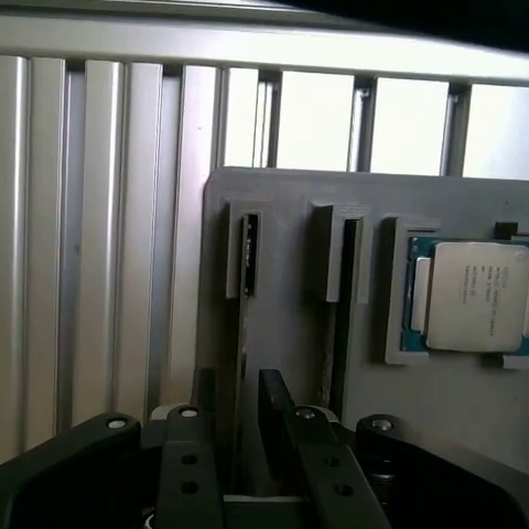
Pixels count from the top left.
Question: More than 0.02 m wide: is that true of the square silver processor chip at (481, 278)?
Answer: Yes.

